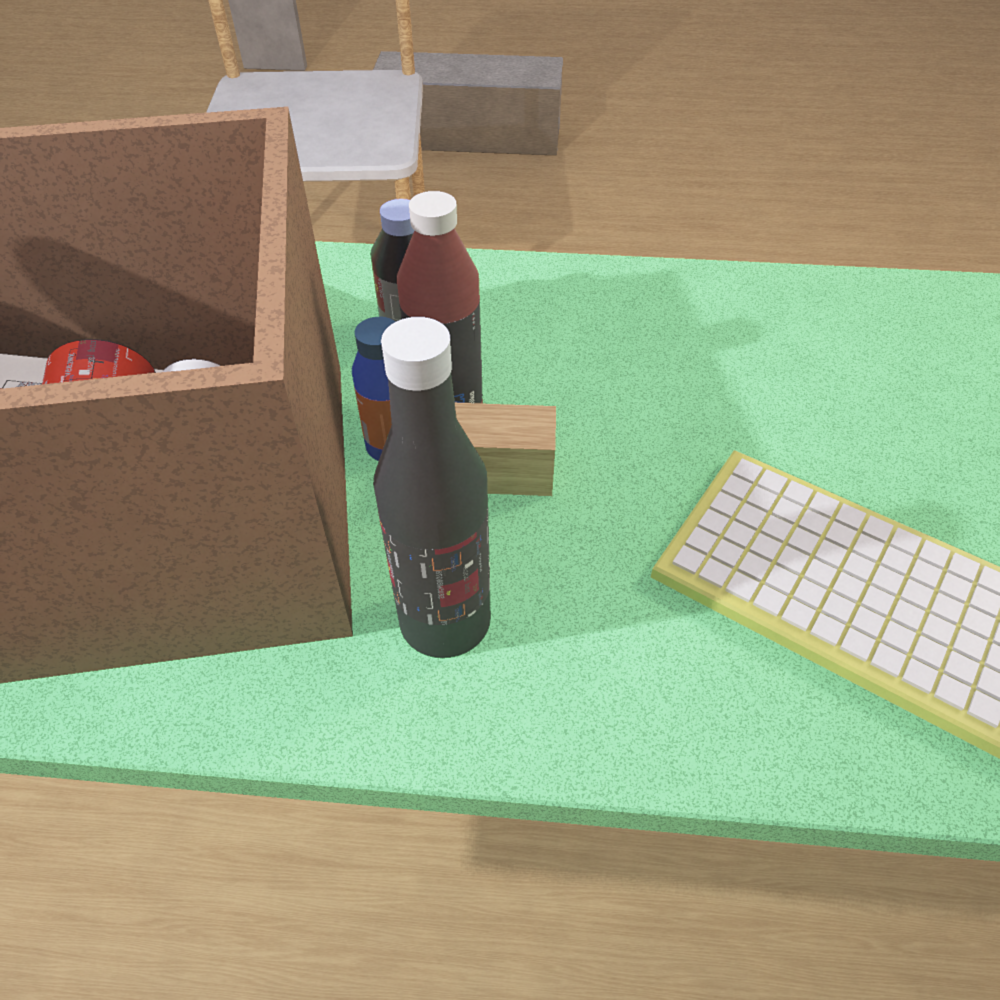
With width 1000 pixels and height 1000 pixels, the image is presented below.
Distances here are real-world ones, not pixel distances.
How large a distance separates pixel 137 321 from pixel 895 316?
632mm

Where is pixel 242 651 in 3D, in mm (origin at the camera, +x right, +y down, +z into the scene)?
(-163, 96, 533)

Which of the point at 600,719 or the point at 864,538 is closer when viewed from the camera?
the point at 600,719

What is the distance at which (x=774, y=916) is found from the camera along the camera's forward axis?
3.834 ft

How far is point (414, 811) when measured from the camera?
1.264 m

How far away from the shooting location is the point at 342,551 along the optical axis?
1.765 feet

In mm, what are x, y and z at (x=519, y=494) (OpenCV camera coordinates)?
(14, -4, 614)

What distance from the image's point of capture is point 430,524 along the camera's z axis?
424 millimetres

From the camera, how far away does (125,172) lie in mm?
538

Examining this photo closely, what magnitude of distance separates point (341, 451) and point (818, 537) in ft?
1.118

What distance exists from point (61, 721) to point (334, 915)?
805 mm

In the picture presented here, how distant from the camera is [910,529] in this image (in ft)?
1.886

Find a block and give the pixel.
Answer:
[513, 445]

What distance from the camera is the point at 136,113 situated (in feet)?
8.829

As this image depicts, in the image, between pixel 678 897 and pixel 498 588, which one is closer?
pixel 498 588

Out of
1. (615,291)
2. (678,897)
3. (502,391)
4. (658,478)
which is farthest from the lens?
(678,897)

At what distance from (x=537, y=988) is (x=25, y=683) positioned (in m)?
0.870

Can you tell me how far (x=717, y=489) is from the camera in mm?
599
